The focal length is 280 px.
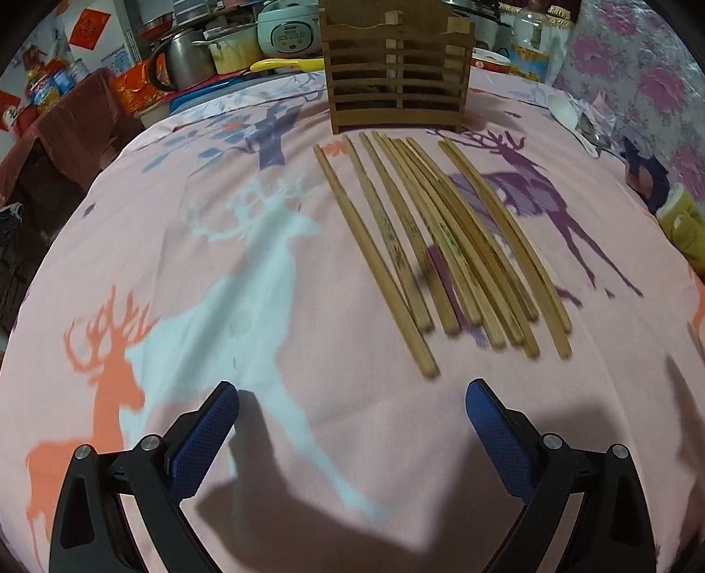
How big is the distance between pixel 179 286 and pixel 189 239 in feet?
0.13

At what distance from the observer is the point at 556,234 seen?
0.16 meters

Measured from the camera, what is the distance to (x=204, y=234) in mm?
173

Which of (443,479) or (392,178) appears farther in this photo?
(392,178)

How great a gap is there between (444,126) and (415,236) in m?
0.19

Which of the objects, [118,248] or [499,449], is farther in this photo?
[118,248]

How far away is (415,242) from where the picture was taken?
159mm

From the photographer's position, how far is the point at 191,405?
0.353 feet

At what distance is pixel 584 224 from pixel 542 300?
111 millimetres

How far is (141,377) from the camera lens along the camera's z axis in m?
0.11

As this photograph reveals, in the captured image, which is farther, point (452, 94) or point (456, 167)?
point (452, 94)

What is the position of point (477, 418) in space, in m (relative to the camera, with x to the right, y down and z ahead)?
(0.050, 0.051, 0.094)

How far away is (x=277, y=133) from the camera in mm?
257

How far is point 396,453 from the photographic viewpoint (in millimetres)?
96

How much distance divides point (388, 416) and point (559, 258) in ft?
0.50

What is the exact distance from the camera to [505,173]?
207 millimetres

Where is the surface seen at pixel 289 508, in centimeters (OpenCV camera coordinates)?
(-2.5, 8.7, 8.3)
